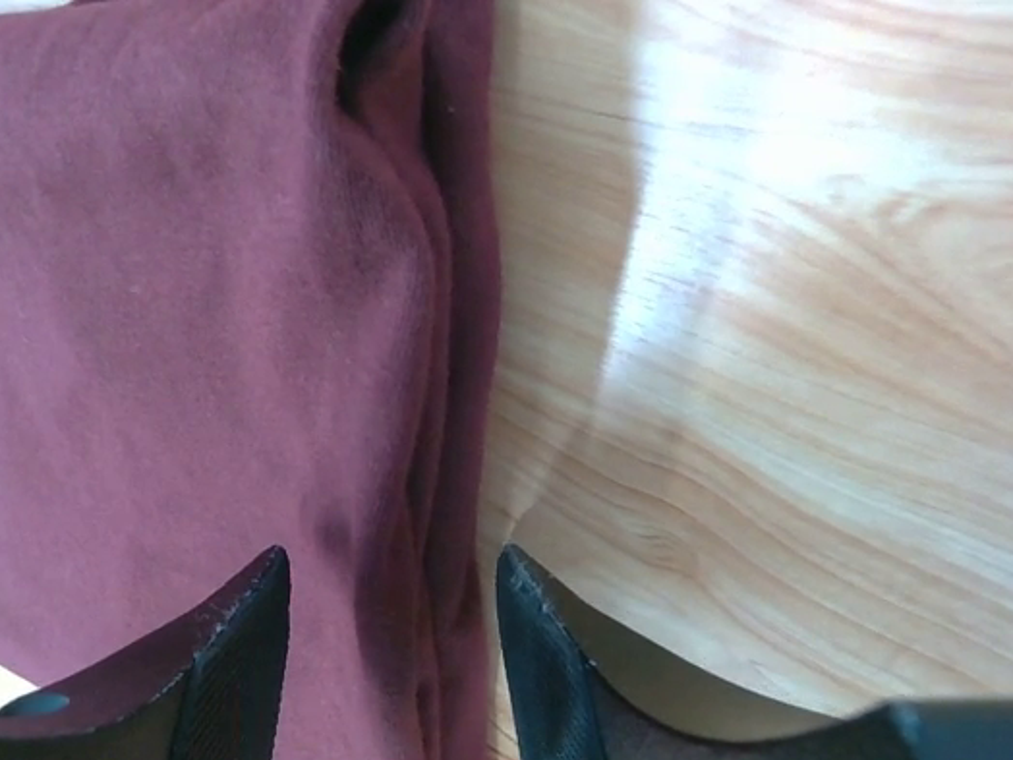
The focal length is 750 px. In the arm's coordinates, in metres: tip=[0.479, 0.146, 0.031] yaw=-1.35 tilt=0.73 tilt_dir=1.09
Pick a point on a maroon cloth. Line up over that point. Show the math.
Maroon cloth: at (153, 256)
Where the gripper would land: (396, 563)
Offset right in the picture: about -0.059 m
Offset up in the picture: about 0.055 m
Picture right, in the arm's axes = (cos(yaw), sin(yaw)) = (cos(-1.35), sin(-1.35)) = (0.219, -0.976)
Picture up, in the arm's axes = (-sin(yaw), cos(yaw)) = (0.976, 0.219)
Move = offset right * picture right + offset up * picture up = -0.059 * (0.219, -0.976) + 0.055 * (0.976, 0.219) = (0.041, 0.070) m
New position = tip + move = (0.479, 0.146) + (0.041, 0.070) = (0.520, 0.216) m
Distance to move = sqrt(0.041^2 + 0.070^2) = 0.081 m
Lined up before the move (within 0.02 m)? 0.081 >= 0.02, so no
